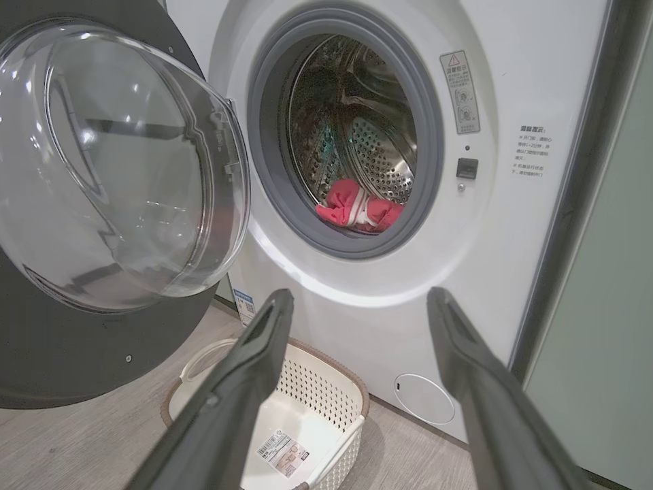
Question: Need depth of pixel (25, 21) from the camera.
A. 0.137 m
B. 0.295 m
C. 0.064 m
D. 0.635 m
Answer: B.

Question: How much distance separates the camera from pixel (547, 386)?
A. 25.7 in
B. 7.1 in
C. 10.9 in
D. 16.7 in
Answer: D.

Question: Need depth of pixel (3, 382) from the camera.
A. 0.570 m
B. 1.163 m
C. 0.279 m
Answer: C.

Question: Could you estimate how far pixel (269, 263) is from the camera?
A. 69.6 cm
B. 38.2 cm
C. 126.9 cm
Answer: A.

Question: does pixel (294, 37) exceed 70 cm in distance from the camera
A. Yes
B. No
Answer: B.

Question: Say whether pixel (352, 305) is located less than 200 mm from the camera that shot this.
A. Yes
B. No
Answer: B.

